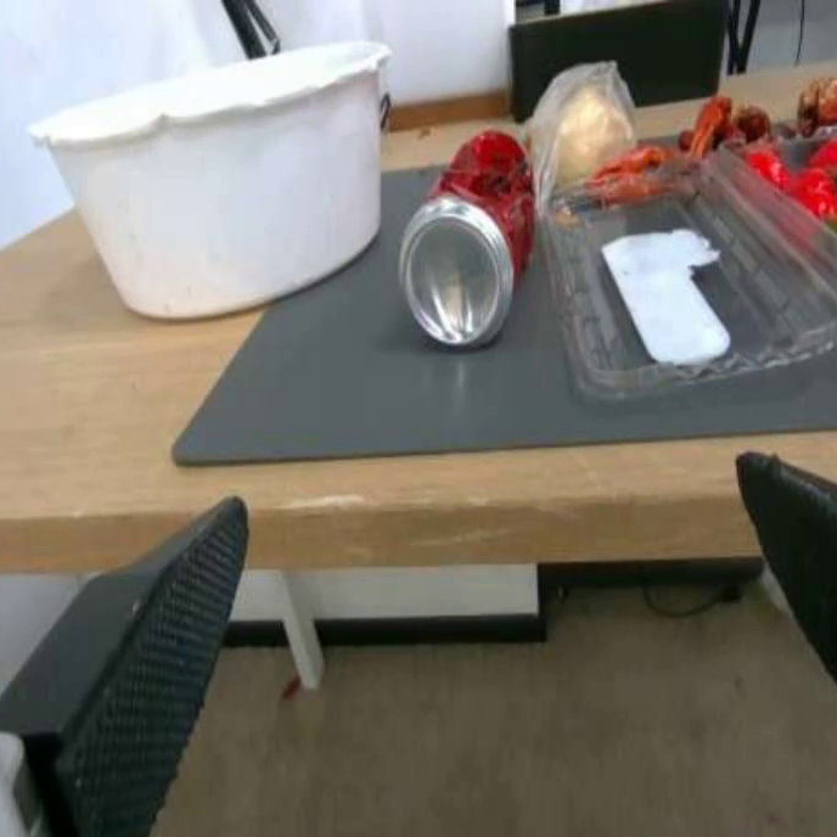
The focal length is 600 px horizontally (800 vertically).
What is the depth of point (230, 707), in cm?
113.7
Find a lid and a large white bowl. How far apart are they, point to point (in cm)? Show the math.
Lid: pixel (458, 271), depth ≈ 27.9 cm
Large white bowl: pixel (222, 184), depth ≈ 33.2 cm
Offset across the image ≈ 13.9 cm
Depth offset = 33.2 - 27.9 = 5.3 cm
Distance = sqrt(offset across the image^2 + depth offset^2) = sqrt(13.9^2 + 5.3^2) = 14.9 cm
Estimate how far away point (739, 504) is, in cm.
20.2
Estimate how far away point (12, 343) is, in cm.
40.1
